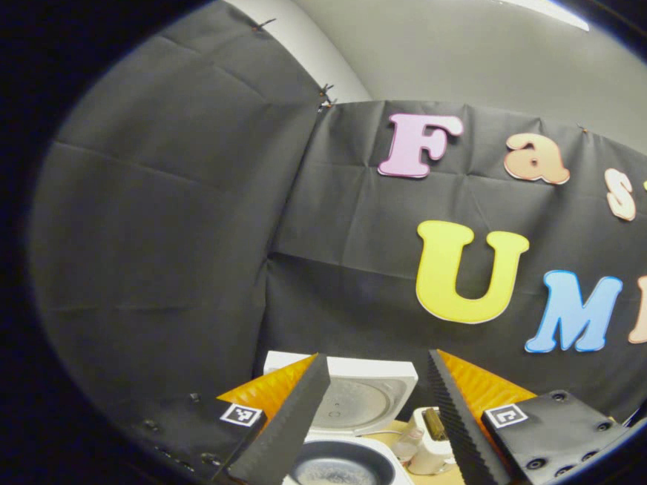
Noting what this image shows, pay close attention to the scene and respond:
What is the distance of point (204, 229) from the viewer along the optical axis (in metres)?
0.691

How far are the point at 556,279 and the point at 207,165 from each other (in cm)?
118.5

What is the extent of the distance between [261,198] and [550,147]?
1.168 metres

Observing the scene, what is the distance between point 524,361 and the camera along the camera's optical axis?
464mm

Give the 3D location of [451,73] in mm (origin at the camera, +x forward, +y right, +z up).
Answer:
(1575, 1137, 2025)

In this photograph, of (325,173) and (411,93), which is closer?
(325,173)

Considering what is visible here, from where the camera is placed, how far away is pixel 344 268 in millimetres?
809

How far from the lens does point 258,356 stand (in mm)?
903

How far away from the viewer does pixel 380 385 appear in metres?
0.335

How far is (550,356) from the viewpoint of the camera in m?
0.416

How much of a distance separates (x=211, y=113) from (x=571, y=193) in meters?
1.272

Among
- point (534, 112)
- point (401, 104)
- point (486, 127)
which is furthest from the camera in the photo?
point (534, 112)

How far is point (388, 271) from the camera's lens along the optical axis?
2.427 ft

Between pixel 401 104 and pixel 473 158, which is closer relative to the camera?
pixel 473 158

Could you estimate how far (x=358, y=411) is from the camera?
356mm

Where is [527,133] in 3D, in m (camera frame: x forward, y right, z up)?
(0.589, 0.779, 0.532)

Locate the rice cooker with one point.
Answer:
(343, 476)

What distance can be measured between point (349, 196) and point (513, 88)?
7.871ft
